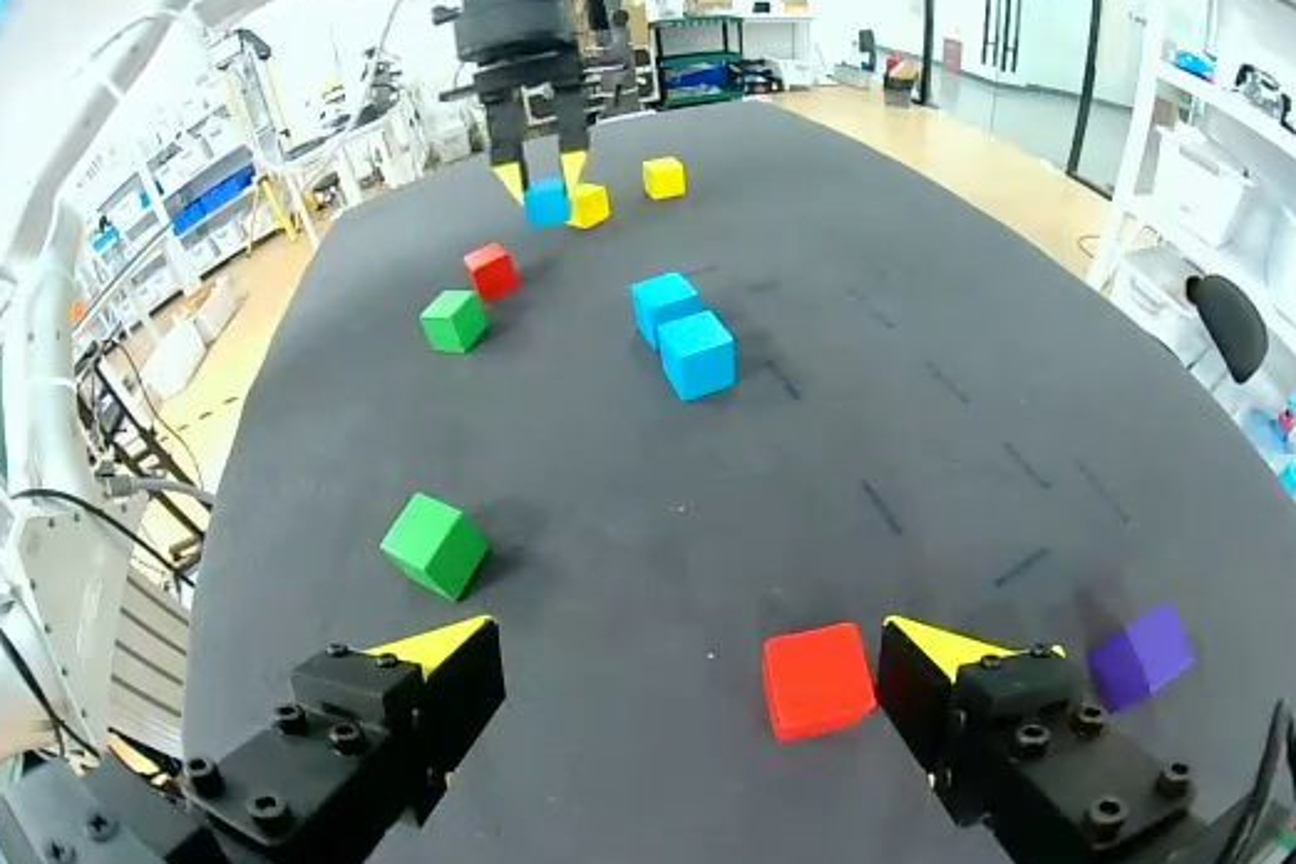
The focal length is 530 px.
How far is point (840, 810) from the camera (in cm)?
14.0
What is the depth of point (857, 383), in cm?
27.0
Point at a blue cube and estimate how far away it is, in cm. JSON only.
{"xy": [696, 346], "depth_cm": 25.1}
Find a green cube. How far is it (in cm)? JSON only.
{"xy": [430, 540], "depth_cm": 18.6}
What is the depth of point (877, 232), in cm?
38.6
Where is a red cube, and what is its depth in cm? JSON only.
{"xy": [818, 671], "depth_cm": 14.7}
